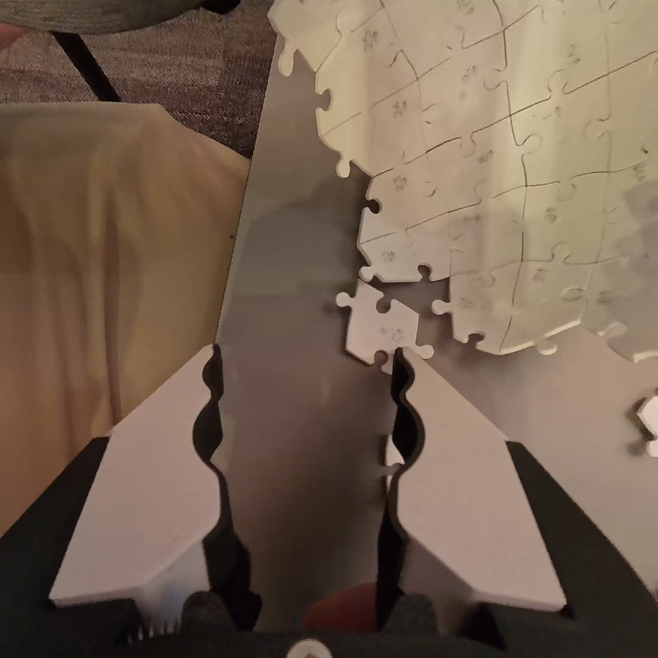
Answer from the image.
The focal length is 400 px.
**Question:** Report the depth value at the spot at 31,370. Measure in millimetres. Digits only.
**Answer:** 164

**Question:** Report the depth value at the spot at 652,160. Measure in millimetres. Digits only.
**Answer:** 128

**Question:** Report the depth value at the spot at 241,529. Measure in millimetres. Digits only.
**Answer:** 141

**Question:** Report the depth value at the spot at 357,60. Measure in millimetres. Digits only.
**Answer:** 135

